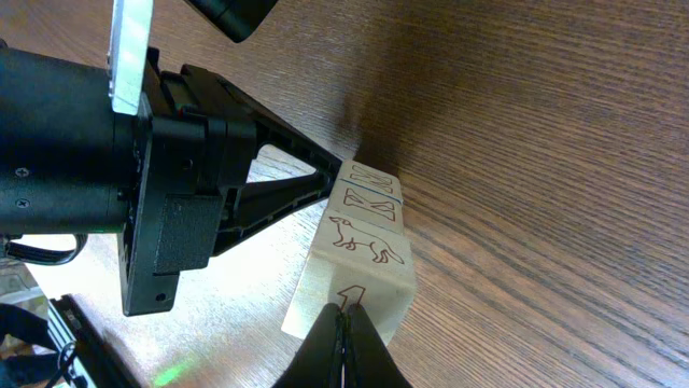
front-most of the spot at pixel [282, 35], the spot at pixel [126, 169] - The spot at pixel [126, 169]
which nearer the spot at pixel [110, 112] or the spot at pixel [374, 28] - The spot at pixel [110, 112]
the spot at pixel [682, 231] depth - 12 centimetres
the spot at pixel [173, 41] distance from viewpoint - 27 centimetres
camera depth of the spot at pixel [122, 209] - 11 centimetres
